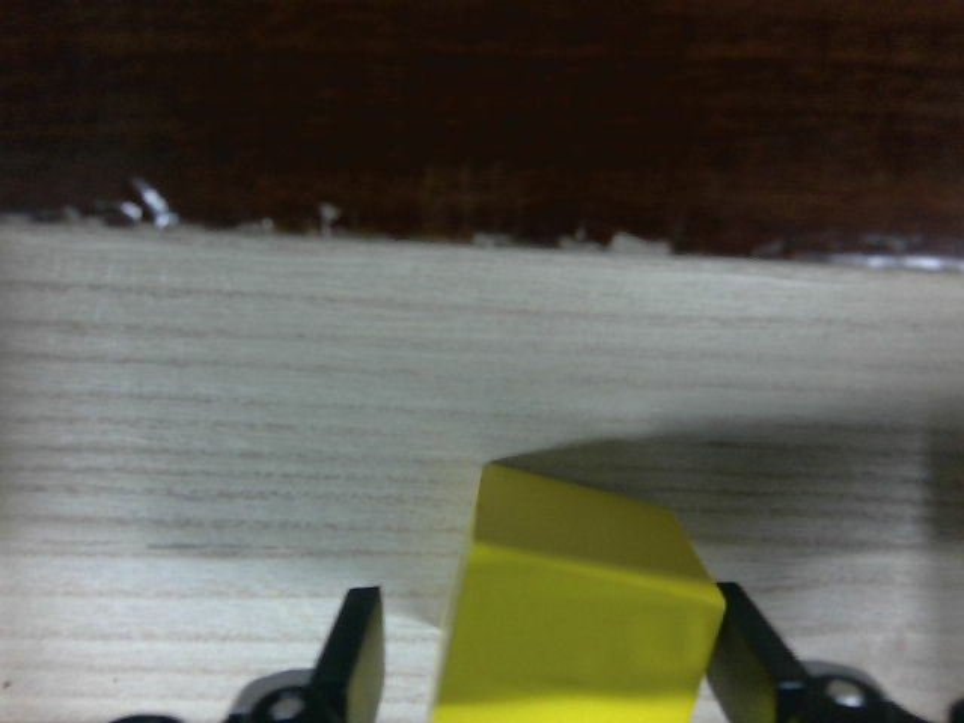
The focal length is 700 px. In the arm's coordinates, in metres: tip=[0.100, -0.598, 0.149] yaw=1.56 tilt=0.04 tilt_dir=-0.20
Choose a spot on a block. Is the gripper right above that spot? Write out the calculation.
Block: pixel (580, 609)
Where the gripper would land: (540, 614)
Error right in the image ≈ 0.006 m
Error up in the image ≈ 0.016 m
Image right, in the arm's axes = (cos(yaw), sin(yaw)) = (cos(1.56), sin(1.56)) = (0.011, 1.000)
Image up, in the arm's axes = (-sin(yaw), cos(yaw)) = (-1.000, 0.011)
Move = error right × image right + error up × image up = 0.006 × (0.011, 1.000) + 0.016 × (-1.000, 0.011) = (-0.016, 0.006) m
Target = tip + move = (0.100, -0.598) + (-0.016, 0.006) = (0.084, -0.592) m
Length of the move = √((-0.016)² + 0.006²) = 0.017 m
Lined up (within 0.02 m)? 0.017 < 0.02, so yes
